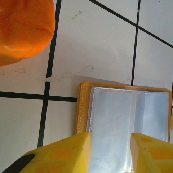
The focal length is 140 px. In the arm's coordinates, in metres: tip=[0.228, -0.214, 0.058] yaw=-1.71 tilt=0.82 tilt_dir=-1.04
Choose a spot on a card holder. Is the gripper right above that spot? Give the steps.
Card holder: at (123, 108)
Going straight down, the gripper lands at: (78, 125)
Gap right in the picture ≈ 0.053 m
Gap up in the picture ≈ 0.011 m
Picture right, in the arm's axes = (cos(yaw), sin(yaw)) = (cos(-1.71), sin(-1.71)) = (-0.139, -0.990)
Picture up, in the arm's axes = (-sin(yaw), cos(yaw)) = (0.990, -0.139)
Move = gap right × picture right + gap up × picture up = 0.053 × (-0.139, -0.990) + 0.011 × (0.990, -0.139) = (0.004, -0.054) m
New position = tip + move = (0.228, -0.214) + (0.004, -0.054) = (0.232, -0.268) m
Distance to move = √(0.004² + (-0.054)²) = 0.054 m
Lined up (within 0.02 m)? 0.054 ≥ 0.02, so no
